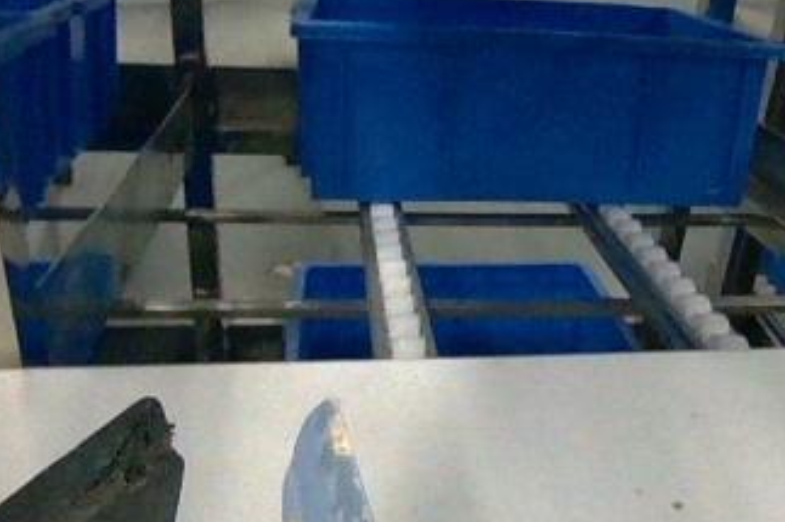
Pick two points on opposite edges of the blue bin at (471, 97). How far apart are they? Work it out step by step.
Actual size ≈ 44.9 cm
Edges: (299, 95), (758, 101)
Size in pixels = √((758 − 299)² + (101 − 95)²) = 459 px
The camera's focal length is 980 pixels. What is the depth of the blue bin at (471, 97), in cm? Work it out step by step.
Depth = focal length × actual size / size in pixels = 980 × 44.9 / 459 = 95.9 cm
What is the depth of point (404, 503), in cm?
44.2
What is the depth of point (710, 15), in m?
1.215
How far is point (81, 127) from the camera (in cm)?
99.4
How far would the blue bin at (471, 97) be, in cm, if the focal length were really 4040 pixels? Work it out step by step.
Depth = focal length × actual size / size in pixels = 4040 × 44.9 / 459 = 395.2 cm
